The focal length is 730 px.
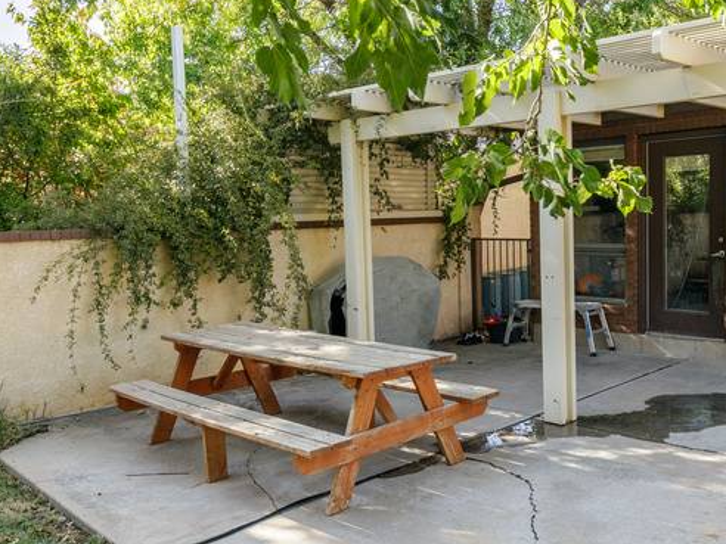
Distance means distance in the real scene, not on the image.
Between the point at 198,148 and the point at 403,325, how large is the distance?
2.88 m

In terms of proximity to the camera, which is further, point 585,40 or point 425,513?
point 425,513

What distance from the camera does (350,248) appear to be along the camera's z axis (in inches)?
283

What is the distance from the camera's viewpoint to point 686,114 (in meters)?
7.35

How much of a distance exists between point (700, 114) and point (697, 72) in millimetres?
3110

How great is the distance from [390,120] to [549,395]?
9.54 feet

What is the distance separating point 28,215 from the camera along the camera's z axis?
6.64 metres

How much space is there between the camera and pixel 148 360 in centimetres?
710

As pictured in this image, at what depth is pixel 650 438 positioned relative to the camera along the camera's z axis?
16.4 feet

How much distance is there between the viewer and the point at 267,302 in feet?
25.2

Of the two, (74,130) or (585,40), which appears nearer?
(585,40)

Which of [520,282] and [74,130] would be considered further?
[520,282]

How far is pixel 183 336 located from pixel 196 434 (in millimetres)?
752

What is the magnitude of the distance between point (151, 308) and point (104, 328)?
46cm

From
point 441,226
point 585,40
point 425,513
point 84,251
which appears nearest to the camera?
point 585,40

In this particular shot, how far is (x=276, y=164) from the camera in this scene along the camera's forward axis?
717 centimetres

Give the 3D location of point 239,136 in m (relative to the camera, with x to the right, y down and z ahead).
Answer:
(-1.14, -1.31, 7.16)

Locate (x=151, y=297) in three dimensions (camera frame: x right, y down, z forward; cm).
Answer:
(-185, 20, 691)

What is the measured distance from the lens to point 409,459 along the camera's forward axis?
4.92 metres

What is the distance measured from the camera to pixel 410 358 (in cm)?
463

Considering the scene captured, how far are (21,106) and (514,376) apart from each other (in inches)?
197

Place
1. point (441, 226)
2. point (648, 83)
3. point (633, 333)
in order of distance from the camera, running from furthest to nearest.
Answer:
point (441, 226) > point (633, 333) > point (648, 83)

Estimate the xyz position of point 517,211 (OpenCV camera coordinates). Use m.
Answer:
(2.48, -0.97, 11.42)
